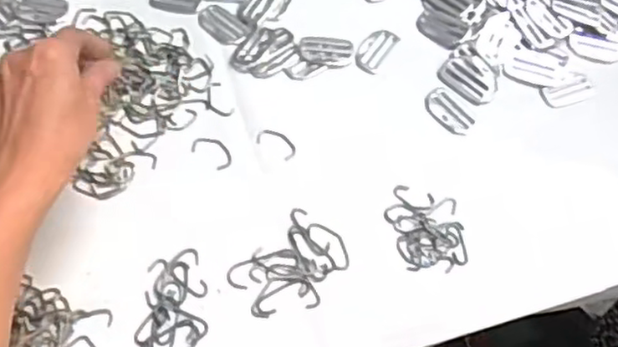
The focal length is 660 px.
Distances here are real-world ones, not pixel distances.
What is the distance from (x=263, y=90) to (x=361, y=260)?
165 mm

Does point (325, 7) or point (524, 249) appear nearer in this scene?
point (524, 249)

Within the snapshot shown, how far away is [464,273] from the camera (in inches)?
19.22

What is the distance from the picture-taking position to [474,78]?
0.560 metres

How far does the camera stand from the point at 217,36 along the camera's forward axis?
1.875ft

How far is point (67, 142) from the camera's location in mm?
394

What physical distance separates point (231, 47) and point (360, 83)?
0.115 meters

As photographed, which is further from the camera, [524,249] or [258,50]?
[258,50]

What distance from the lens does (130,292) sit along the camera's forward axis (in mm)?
475

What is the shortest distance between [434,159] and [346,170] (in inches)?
2.82

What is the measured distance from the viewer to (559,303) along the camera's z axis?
480 mm

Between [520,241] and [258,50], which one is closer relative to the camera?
[520,241]

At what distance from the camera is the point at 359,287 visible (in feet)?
1.572

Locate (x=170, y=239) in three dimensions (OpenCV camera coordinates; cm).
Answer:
(-10.2, 4.8, 49.3)

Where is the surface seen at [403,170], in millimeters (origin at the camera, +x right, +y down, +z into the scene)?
(75, -2, 524)

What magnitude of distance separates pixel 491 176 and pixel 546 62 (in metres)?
0.120

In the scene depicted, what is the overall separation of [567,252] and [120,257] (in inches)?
13.00

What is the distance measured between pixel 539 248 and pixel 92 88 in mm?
339

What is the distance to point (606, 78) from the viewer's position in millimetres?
565

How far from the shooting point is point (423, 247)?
496 millimetres

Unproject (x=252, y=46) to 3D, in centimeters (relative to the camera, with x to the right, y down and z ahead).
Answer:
(-4.8, -10.9, 56.4)
